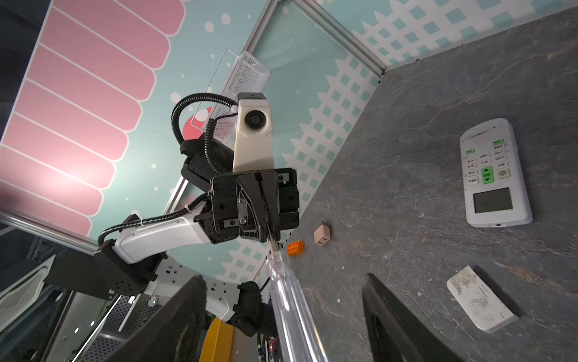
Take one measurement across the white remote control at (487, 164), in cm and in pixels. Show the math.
Real span ~ 14.5 cm
Edges: (478, 124), (501, 226)
Span in the image = sqrt((501 - 478)**2 + (226 - 124)**2) = 105 px
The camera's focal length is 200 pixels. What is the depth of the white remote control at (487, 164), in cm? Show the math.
Distance from the camera = focal length * real span / span in the image = 200 * 14.5 / 105 = 27.6 cm
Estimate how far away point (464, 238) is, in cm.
27.0
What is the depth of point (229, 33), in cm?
64.2
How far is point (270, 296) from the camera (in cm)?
64.3
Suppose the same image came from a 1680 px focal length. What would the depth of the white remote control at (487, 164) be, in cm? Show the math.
Distance from the camera = focal length * real span / span in the image = 1680 * 14.5 / 105 = 232.0 cm
